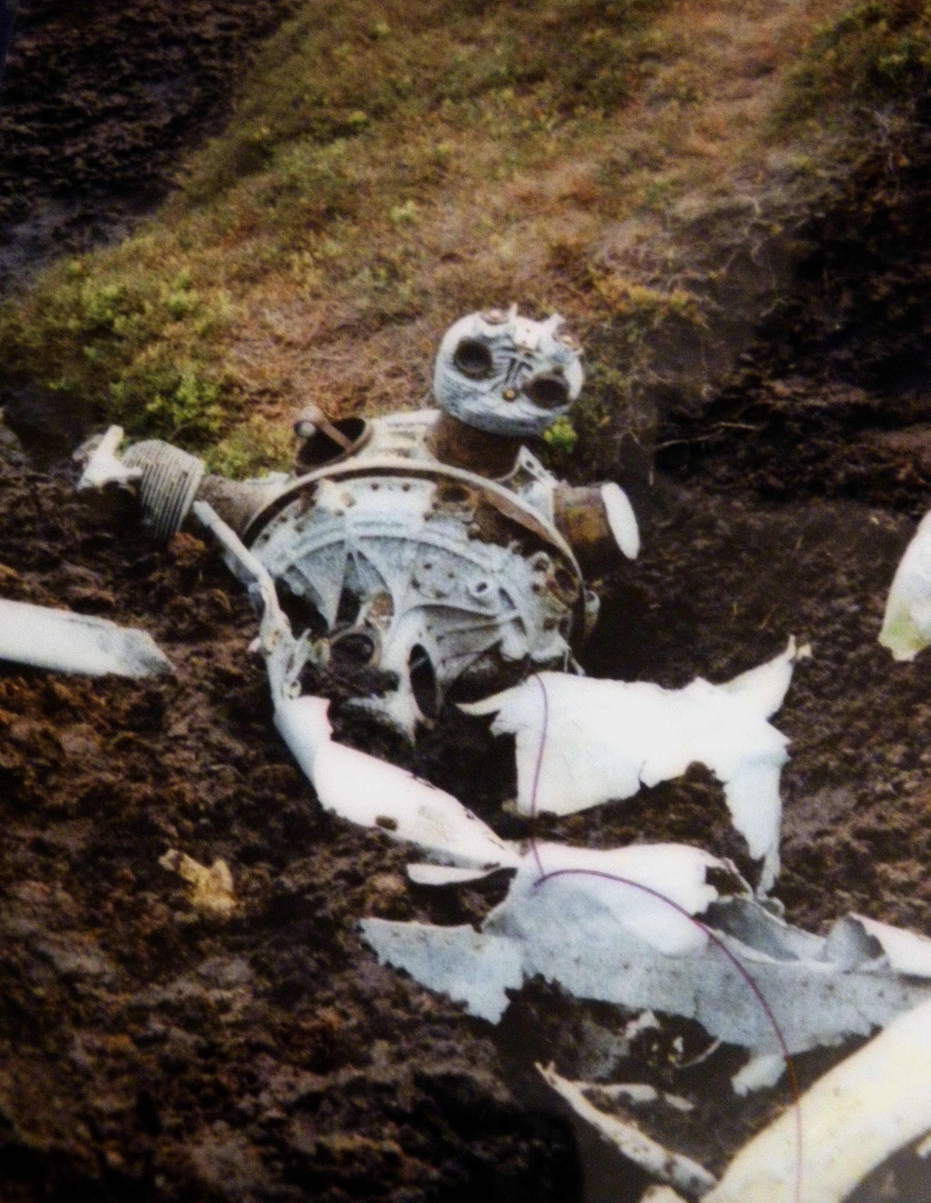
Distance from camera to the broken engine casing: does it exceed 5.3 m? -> No.
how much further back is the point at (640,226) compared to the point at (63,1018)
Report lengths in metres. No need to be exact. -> 1.2 m.
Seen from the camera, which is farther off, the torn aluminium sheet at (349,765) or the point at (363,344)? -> The point at (363,344).
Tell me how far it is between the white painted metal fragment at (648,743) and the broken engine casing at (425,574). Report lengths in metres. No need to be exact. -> 0.5 m.
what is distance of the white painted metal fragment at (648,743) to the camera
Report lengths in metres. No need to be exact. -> 3.3 m.
